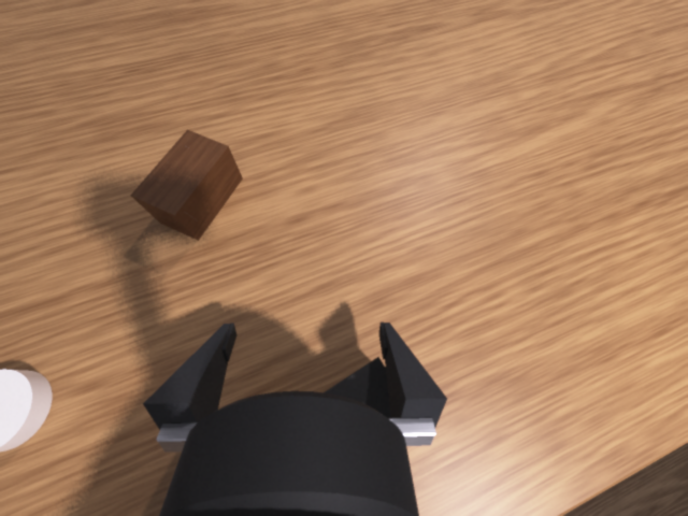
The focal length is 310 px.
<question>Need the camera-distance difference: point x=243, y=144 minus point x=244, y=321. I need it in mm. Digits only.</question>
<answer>50</answer>
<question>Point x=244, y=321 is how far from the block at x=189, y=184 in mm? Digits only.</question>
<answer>86</answer>
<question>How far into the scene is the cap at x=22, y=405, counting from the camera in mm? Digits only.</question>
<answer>153</answer>
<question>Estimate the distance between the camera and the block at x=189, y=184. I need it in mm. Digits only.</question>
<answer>181</answer>
